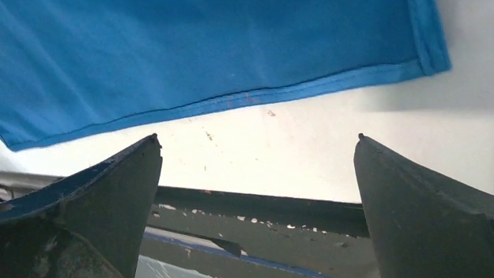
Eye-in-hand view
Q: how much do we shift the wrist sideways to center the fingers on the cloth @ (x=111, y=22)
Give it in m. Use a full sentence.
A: For the fingers to line up with the cloth @ (x=111, y=22), the hand should shift 0.086 metres to the left.
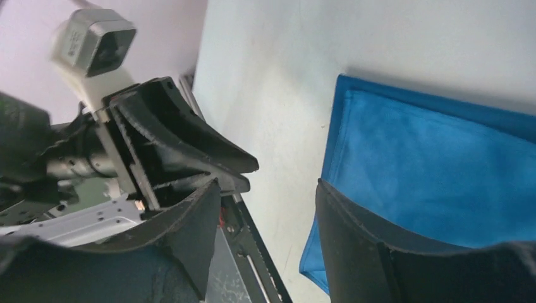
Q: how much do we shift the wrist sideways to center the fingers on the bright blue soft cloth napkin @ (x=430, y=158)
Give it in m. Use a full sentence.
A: For the fingers to line up with the bright blue soft cloth napkin @ (x=430, y=158), the hand should shift 0.117 metres to the right.
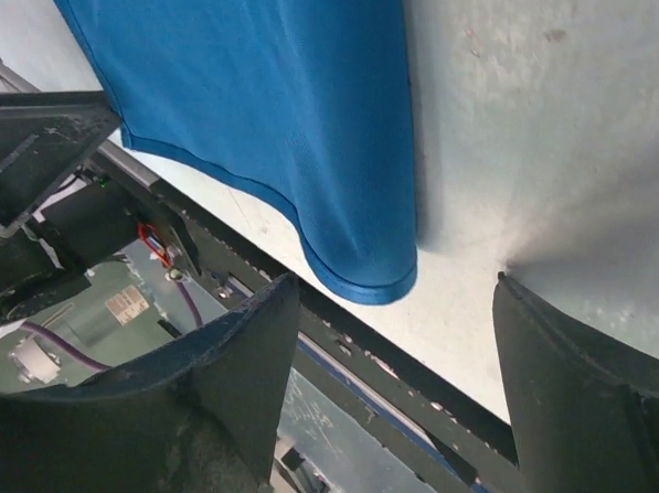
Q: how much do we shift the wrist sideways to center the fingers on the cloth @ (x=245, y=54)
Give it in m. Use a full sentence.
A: For the fingers to line up with the cloth @ (x=245, y=54), the hand should shift 0.053 metres to the left.
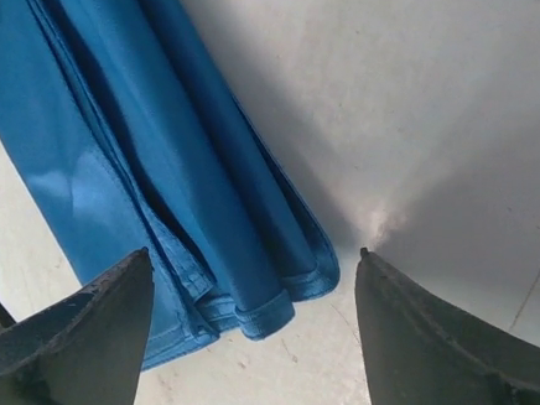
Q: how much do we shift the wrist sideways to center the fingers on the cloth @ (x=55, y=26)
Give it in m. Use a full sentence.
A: For the fingers to line up with the cloth @ (x=55, y=26), the hand should shift 0.077 metres to the left.
